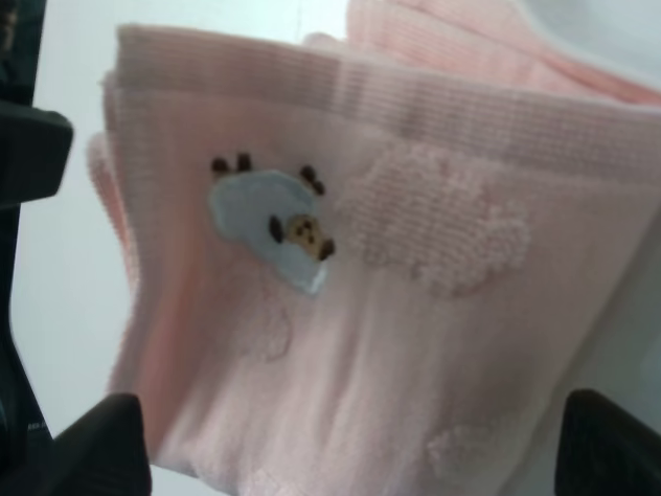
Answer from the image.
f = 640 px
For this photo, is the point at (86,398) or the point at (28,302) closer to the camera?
The point at (86,398)
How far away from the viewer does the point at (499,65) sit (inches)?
6 inches
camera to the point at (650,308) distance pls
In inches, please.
5 inches
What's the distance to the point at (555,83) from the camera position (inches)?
5 inches
